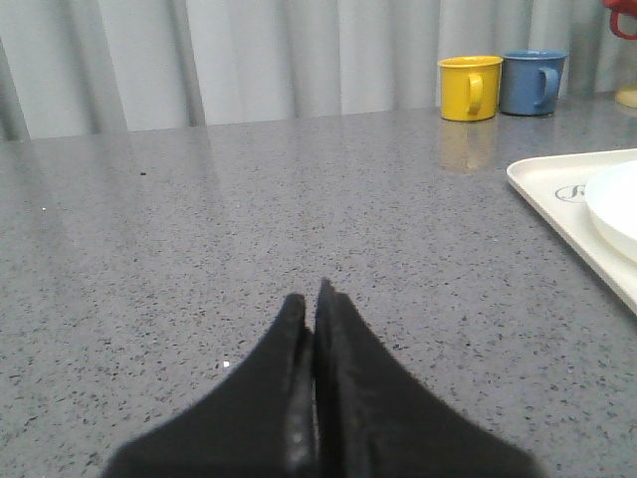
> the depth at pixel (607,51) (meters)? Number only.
0.671
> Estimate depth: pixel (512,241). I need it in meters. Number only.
0.314
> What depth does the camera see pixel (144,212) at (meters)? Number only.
0.418
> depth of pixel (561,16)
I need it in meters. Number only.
0.647
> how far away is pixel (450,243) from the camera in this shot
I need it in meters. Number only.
0.319
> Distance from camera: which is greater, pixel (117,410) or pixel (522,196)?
pixel (522,196)
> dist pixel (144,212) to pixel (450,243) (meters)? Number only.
0.255
